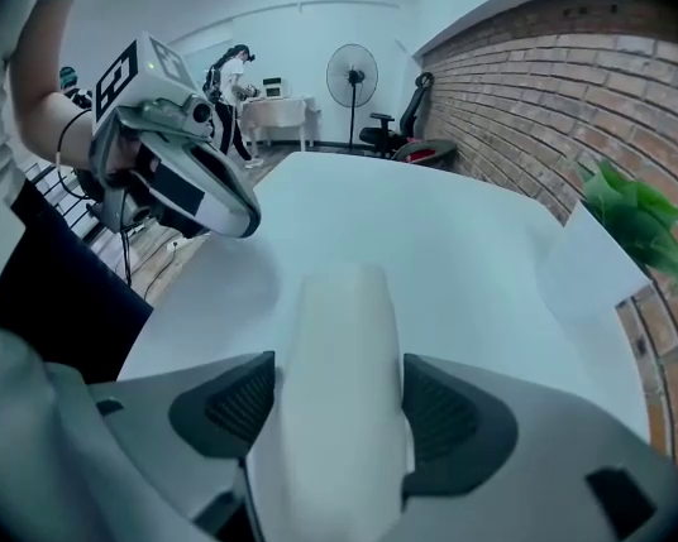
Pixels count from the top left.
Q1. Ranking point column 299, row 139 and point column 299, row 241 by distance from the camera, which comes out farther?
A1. Point column 299, row 139.

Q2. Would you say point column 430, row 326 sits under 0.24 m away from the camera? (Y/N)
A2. Y

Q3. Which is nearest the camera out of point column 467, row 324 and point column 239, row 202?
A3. Point column 239, row 202, I think.

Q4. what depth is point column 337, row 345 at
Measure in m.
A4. Around 0.095 m.

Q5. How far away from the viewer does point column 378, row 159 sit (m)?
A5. Approximately 0.351 m.

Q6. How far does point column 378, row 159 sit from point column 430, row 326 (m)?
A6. It's about 0.344 m.

